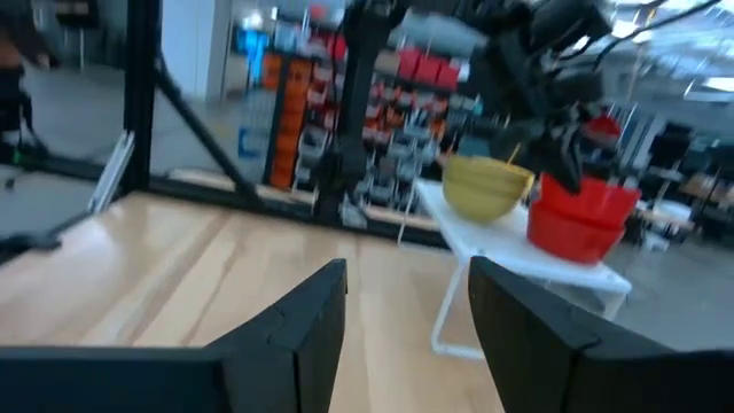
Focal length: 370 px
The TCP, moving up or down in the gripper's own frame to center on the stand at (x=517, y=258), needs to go 15 cm down.
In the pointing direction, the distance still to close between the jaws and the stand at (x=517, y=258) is 30 cm.
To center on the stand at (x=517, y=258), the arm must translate right.
